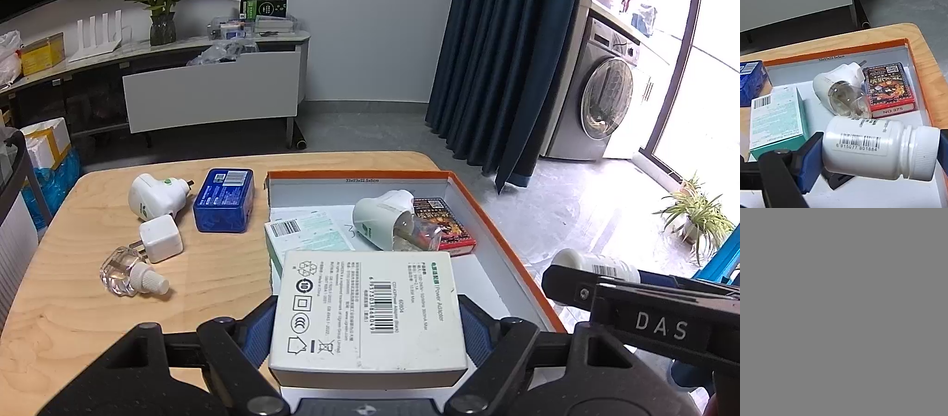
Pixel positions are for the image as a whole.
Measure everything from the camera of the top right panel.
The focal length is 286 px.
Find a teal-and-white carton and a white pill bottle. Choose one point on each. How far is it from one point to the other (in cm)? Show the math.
Teal-and-white carton: at (778, 120), depth ≈ 32.4 cm
White pill bottle: at (879, 153), depth ≈ 11.7 cm
Difference in the image plane ≈ 12.5 cm
Depth difference = 32.4 − 11.7 = 20.7 cm
Total distance = √(difference in the image plane² + depth difference²) = √(12.5² + 20.7²) = 24.2 cm
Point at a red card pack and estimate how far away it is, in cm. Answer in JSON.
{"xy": [888, 94], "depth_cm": 35.6}
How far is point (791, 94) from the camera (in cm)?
36.2
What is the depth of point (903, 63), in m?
0.411
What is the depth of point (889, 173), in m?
0.117
